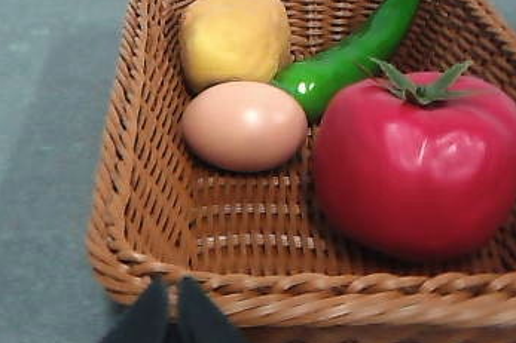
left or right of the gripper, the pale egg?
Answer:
I'm going with right.
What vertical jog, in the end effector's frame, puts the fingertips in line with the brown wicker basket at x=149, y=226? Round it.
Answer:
Go 5 cm down.
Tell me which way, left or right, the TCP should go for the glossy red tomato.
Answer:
I'm going with right.
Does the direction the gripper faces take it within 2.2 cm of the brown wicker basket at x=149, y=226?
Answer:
nope
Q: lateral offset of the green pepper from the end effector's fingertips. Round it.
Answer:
11 cm right, more or less.
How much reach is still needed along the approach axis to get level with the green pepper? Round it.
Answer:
27 cm ahead.
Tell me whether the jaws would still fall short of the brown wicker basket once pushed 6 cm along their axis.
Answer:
yep
